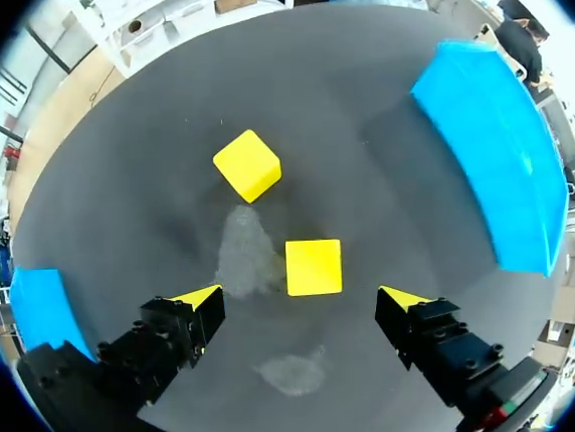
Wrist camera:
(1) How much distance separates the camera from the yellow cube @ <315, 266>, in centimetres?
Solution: Approx. 11.3 centimetres
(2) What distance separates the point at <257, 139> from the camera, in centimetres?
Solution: Approx. 12.1 centimetres
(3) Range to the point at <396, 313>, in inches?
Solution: Approx. 3.1 inches
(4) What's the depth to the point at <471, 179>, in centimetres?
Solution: Approx. 14.3 centimetres
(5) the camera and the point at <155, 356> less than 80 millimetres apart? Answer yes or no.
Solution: Yes
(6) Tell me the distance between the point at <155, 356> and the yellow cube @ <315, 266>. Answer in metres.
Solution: Approx. 0.090 metres
